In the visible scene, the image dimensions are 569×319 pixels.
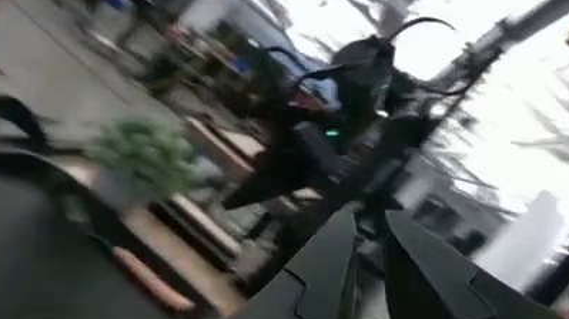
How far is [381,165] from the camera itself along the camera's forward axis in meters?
0.777

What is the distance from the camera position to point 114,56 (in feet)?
17.278

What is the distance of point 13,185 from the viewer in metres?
0.564

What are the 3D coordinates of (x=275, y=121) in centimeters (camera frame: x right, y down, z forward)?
(-0.8, -4.1, 50.8)

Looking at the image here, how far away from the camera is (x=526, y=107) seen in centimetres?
415.9

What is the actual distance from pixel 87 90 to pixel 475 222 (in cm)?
375.4

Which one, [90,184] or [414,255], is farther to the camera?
[90,184]

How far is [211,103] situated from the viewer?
5231 mm

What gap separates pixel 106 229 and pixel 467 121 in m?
4.238

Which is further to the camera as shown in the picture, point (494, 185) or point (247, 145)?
point (494, 185)

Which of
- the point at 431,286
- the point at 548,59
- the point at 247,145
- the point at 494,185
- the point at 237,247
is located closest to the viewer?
the point at 431,286

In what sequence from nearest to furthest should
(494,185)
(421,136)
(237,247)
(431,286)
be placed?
(431,286) < (421,136) < (237,247) < (494,185)

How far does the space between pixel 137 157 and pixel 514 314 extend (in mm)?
643

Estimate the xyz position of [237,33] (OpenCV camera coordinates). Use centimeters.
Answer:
(-50.0, -138.3, 511.4)

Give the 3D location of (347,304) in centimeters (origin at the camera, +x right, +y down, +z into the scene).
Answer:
(1.0, 2.2, 6.8)

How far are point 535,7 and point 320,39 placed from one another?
2.532 m

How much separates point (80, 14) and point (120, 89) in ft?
3.774

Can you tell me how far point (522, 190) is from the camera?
4.208m

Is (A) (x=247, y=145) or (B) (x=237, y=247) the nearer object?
(B) (x=237, y=247)

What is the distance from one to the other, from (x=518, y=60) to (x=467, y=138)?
0.878 m

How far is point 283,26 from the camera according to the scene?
5036mm

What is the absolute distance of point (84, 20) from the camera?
5264 mm

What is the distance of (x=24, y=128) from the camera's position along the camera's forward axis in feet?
2.151
